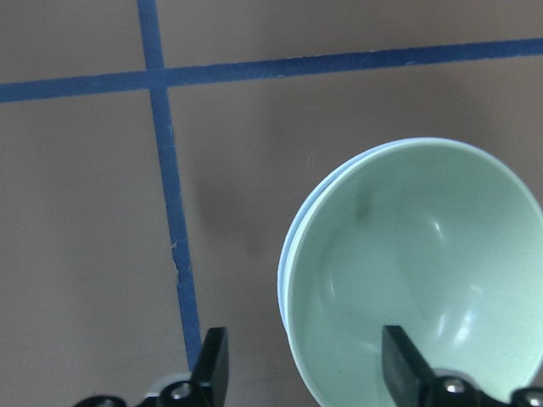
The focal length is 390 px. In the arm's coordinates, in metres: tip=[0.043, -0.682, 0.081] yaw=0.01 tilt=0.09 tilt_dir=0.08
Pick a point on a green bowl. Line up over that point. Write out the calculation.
Green bowl: pixel (421, 241)
Spot straight below the gripper: (284, 286)
Offset right in the picture ≈ 0.082 m
Offset up in the picture ≈ 0.027 m
Picture right, in the arm's axes = (cos(yaw), sin(yaw)) = (cos(0.01), sin(0.01)) = (1.000, 0.010)
Picture up, in the arm's axes = (-sin(yaw), cos(yaw)) = (-0.010, 1.000)
Move = offset right * picture right + offset up * picture up = 0.082 * (1.000, 0.010) + 0.027 * (-0.010, 1.000) = (0.082, 0.028) m
Target = tip + move = (0.043, -0.682) + (0.082, 0.028) = (0.125, -0.654) m
Distance to move = sqrt(0.082^2 + 0.028^2) = 0.087 m
Lined up to begin with (within 0.02 m)? 0.087 >= 0.02, so no
